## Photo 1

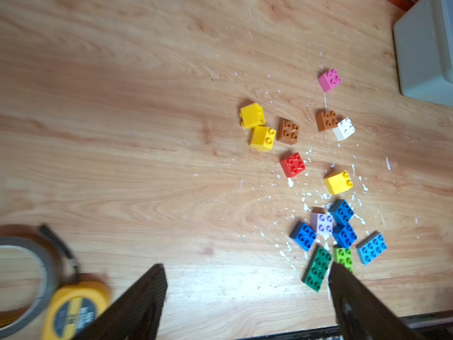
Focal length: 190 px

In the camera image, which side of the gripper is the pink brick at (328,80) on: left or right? right
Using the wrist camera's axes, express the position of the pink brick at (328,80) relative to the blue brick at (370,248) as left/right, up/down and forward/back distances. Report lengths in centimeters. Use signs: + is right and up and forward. (-7.6, +30.7, +1.0)
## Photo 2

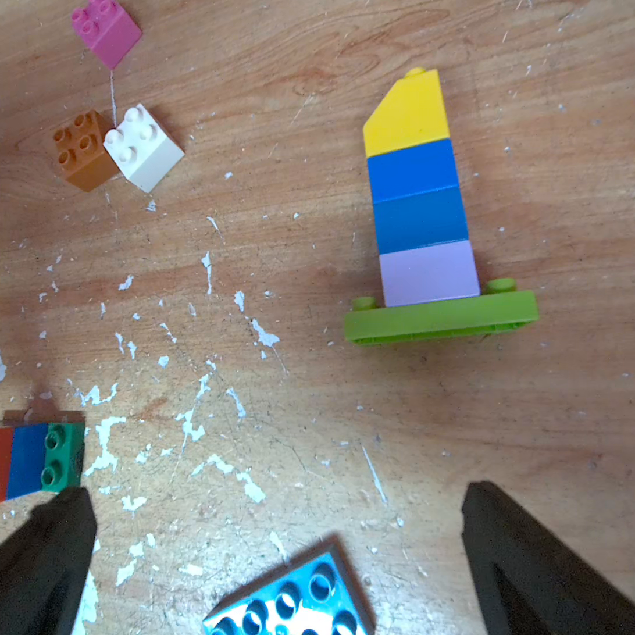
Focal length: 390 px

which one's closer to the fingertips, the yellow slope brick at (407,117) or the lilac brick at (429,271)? lilac brick
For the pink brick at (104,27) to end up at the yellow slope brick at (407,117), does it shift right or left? right
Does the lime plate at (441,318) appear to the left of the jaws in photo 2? no
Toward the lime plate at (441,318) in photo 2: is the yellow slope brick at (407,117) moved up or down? down
